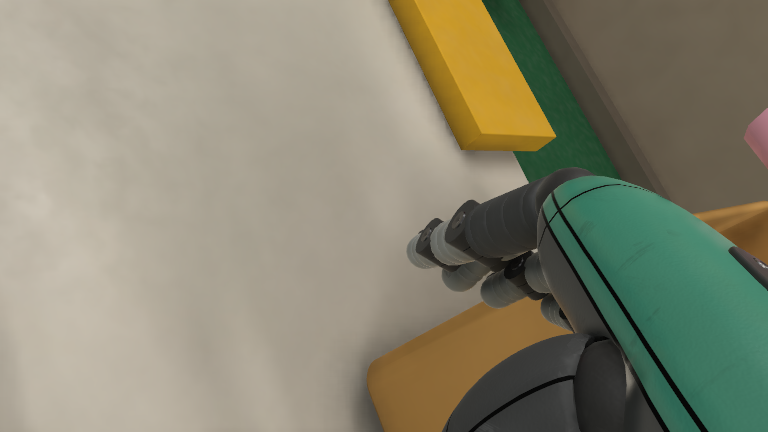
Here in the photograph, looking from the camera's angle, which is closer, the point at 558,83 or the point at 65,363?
the point at 65,363

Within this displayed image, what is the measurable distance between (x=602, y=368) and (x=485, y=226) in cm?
7.7

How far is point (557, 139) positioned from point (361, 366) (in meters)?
2.544

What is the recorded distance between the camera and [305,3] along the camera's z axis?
2.335 feet

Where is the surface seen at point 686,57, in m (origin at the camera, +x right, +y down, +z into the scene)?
(1.518, -0.795, 2.966)

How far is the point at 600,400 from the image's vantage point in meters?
0.089

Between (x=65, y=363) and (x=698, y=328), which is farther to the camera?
(x=65, y=363)

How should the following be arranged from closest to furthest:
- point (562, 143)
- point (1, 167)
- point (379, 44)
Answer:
point (1, 167) → point (379, 44) → point (562, 143)

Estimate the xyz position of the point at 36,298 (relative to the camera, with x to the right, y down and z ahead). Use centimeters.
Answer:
(-22.1, 5.2, 37.6)

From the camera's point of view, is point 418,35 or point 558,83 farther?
point 558,83

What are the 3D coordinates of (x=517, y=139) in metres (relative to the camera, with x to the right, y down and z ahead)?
(0.182, -0.104, 0.804)

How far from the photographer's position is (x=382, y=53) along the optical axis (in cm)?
76.1

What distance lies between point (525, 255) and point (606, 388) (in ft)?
0.421

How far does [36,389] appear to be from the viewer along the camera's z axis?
1.154 ft

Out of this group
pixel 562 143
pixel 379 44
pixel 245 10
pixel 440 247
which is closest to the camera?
pixel 440 247

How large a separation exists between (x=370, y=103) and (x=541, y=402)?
62.2cm

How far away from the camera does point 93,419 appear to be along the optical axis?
1.188 feet

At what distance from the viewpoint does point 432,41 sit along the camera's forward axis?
30.78 inches

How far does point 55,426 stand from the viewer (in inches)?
13.71

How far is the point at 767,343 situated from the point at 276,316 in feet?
1.394

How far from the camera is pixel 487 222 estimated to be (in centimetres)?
16.4

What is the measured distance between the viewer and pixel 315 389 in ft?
1.524

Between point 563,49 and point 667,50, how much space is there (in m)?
0.522
